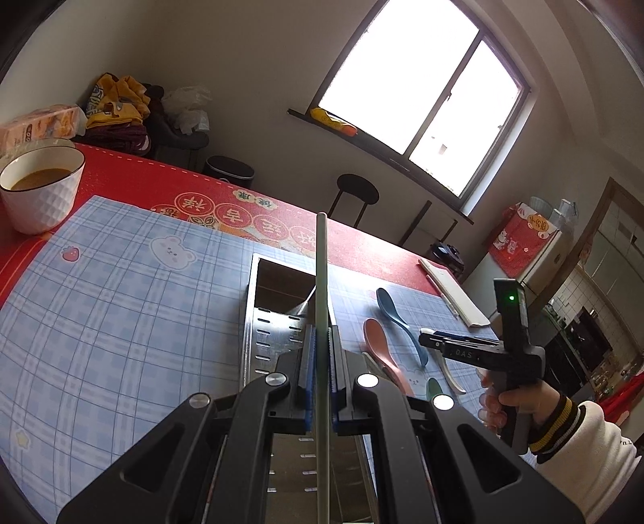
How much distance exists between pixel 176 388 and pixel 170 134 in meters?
0.885

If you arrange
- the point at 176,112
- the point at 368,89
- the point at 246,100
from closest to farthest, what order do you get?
the point at 176,112, the point at 246,100, the point at 368,89

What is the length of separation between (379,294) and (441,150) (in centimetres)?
154.7

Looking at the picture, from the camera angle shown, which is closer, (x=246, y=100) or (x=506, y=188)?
(x=246, y=100)

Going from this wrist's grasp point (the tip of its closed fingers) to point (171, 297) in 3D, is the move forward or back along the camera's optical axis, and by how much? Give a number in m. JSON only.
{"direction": "forward", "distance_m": 0.091}

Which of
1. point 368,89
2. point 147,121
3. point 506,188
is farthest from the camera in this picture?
point 506,188

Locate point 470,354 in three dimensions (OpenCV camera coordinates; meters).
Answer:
(0.162, 0.092, 0.219)

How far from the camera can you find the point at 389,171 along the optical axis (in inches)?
51.70

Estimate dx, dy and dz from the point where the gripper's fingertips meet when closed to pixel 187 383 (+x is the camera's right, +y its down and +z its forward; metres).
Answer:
(-0.108, 0.060, 0.036)

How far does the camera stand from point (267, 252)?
1.220ft

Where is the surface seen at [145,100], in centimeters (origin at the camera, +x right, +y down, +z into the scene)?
(-61.0, -58.6, 55.3)

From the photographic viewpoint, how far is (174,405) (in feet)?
0.478

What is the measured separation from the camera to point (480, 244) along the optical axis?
6.013ft

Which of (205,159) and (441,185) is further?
(441,185)

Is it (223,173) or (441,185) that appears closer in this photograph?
(223,173)

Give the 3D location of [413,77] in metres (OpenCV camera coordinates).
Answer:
(0.560, -1.139, 1.084)

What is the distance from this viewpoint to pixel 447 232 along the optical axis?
1678 mm

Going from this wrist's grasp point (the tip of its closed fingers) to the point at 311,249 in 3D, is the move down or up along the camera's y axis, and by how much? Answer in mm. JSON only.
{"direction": "up", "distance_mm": 69}

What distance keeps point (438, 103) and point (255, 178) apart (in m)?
1.237

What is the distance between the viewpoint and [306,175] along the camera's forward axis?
4.020ft

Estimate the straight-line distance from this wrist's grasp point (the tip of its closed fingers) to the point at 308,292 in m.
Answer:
0.189

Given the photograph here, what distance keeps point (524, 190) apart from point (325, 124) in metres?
1.814

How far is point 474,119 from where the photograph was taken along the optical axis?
1.314 m

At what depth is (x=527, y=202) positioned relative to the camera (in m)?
1.597

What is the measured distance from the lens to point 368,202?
1295mm

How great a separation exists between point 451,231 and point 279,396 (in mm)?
1929

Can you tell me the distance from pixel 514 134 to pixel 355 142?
1417 millimetres
